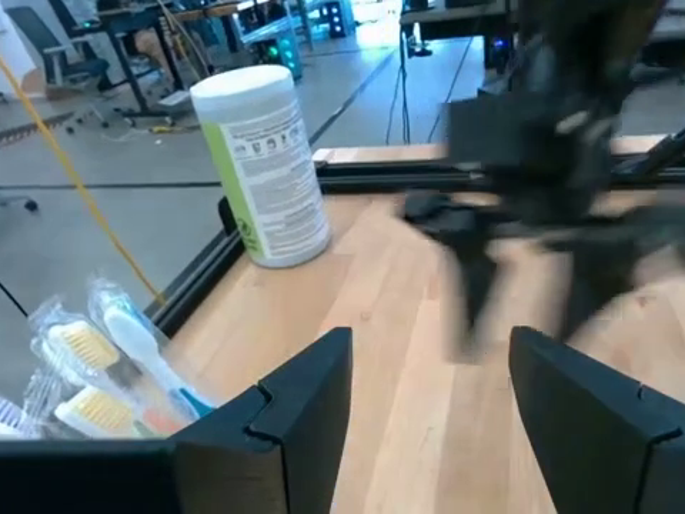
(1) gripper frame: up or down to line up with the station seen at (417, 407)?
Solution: down
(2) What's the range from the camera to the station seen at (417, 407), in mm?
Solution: 369 mm
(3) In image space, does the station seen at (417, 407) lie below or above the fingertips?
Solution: below
